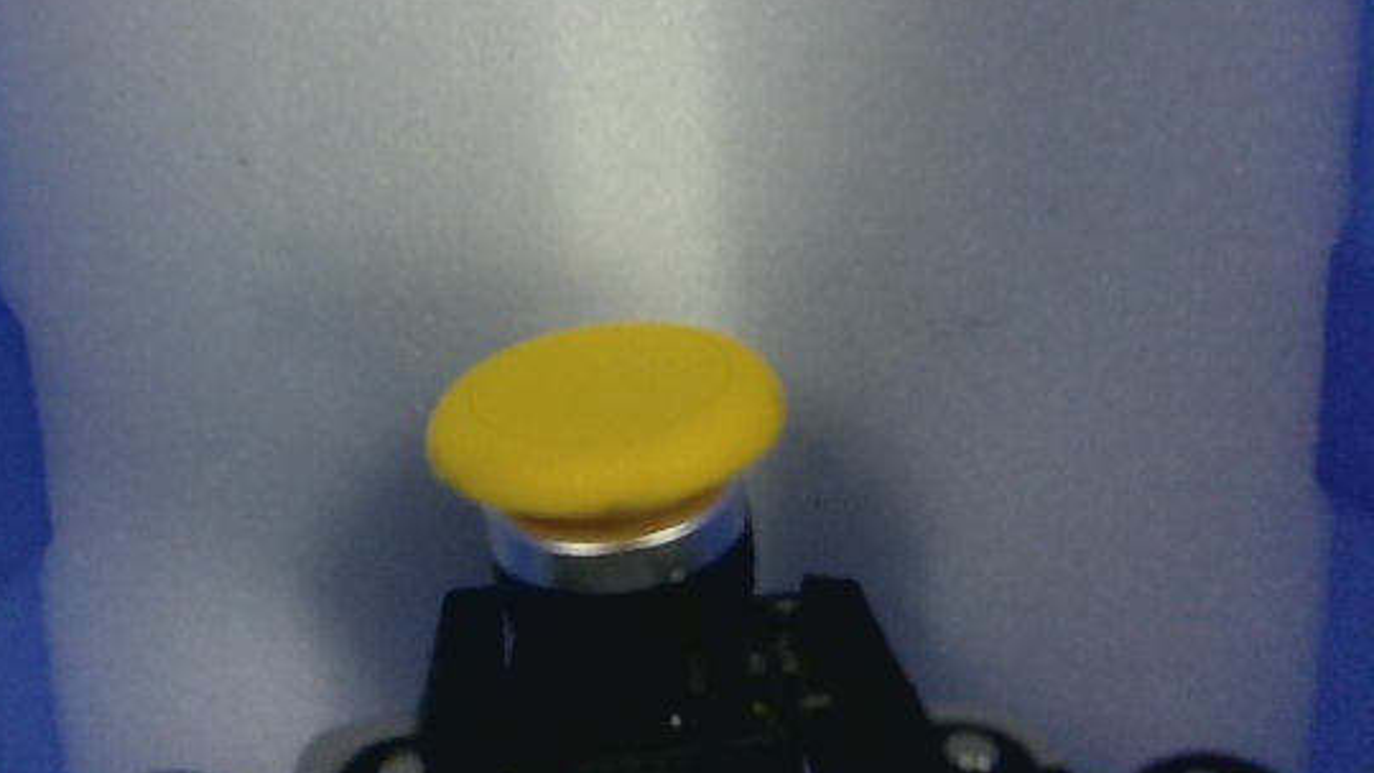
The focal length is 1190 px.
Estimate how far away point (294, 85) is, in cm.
15.5
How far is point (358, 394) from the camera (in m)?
0.16
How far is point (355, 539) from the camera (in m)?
0.17
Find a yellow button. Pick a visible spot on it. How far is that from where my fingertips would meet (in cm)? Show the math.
Where the fingertips would meet: pixel (650, 657), depth ≈ 16.0 cm
Yellow button: pixel (605, 422), depth ≈ 13.8 cm
Ahead = object depth − fingertip depth = 13.8 − 16.0 = -2.2 cm
Right of the fingertips ≈ -0.7 cm
Down from the fingertips ≈ -3.5 cm
Distance = √(ahead² + right² + down²) = √((-2.2)² + (-0.7)² + (-3.5)²) = 4.2 cm
